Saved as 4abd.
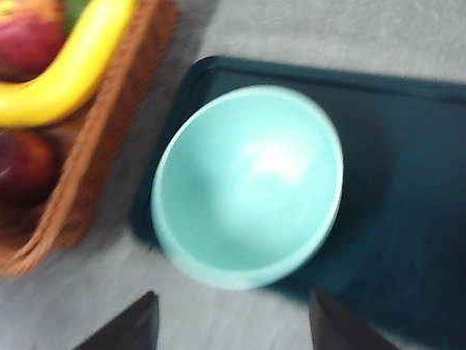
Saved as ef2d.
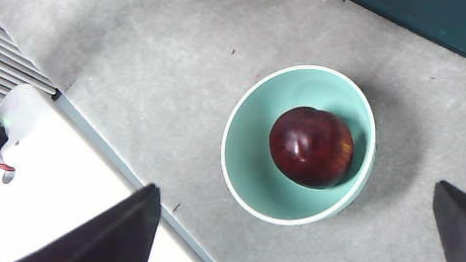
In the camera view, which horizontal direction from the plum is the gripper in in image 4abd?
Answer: right
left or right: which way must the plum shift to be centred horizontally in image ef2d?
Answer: left
